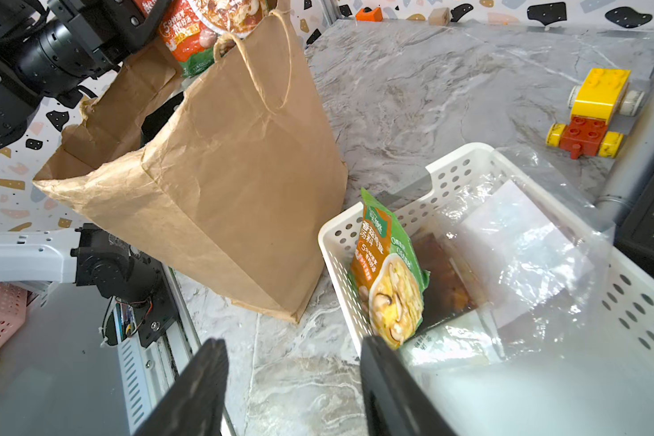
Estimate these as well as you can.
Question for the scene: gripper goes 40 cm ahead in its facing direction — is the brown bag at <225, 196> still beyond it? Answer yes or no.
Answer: no
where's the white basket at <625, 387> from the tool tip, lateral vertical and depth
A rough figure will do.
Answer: right: 26 cm, down: 15 cm and forward: 8 cm
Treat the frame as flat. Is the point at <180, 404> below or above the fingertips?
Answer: below
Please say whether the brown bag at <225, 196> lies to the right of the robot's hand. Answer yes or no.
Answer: no
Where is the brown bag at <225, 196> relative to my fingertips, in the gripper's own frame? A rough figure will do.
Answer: left: 6 cm, down: 4 cm and forward: 17 cm
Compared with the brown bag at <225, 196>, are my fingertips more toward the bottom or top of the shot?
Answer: bottom
